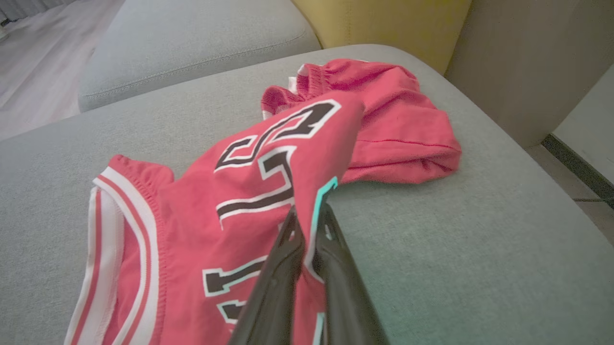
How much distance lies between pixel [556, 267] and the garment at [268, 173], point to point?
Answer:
22.8 cm.
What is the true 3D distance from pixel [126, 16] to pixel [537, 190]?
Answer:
94.9 cm.
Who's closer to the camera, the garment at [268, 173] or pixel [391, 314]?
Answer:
The garment at [268, 173].
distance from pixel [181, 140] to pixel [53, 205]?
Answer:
14.0 cm.
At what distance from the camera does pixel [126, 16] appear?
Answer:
61.9 cm.
